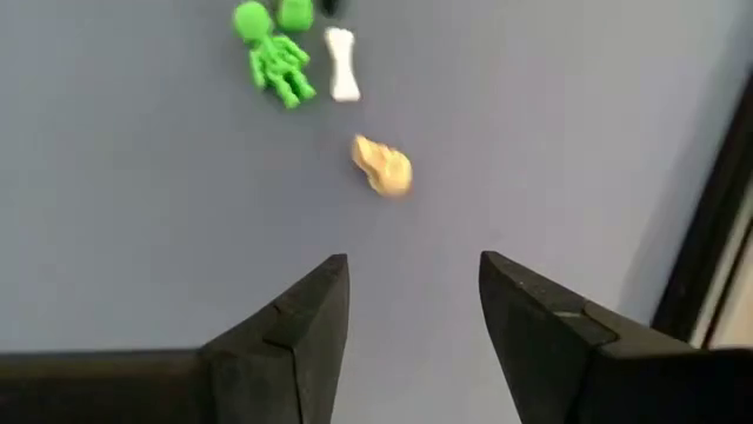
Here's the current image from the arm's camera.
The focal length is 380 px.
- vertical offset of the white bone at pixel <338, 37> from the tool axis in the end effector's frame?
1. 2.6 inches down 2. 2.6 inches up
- 2. 2.6 inches up
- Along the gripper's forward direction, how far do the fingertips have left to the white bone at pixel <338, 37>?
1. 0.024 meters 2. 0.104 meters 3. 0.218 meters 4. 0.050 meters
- 4. 0.050 meters
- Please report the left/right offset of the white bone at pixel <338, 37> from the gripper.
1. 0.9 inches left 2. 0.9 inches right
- 1. 0.9 inches left
